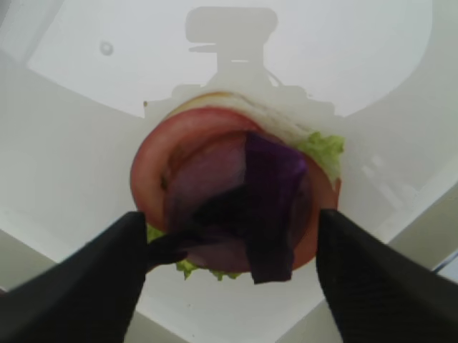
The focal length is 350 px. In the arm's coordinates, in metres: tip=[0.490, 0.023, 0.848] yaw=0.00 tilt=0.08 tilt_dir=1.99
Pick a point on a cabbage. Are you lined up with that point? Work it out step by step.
Cabbage: at (265, 207)
Where the gripper would land: (233, 224)
Offset right in the picture: about 0.012 m
Offset up in the picture: about 0.009 m
Picture right, in the arm's axes = (cos(yaw), sin(yaw)) = (cos(0.00), sin(0.00)) = (1.000, 0.000)
Picture up, in the arm's axes = (-sin(yaw), cos(yaw)) = (0.000, 1.000)
Move = offset right * picture right + offset up * picture up = 0.012 * (1.000, 0.000) + 0.009 * (0.000, 1.000) = (0.012, 0.009) m
New position = tip + move = (0.490, 0.023) + (0.012, 0.009) = (0.502, 0.032) m
Length of the move = sqrt(0.012^2 + 0.009^2) = 0.015 m
Lined up (within 0.02 m)? 0.015 < 0.02, so yes
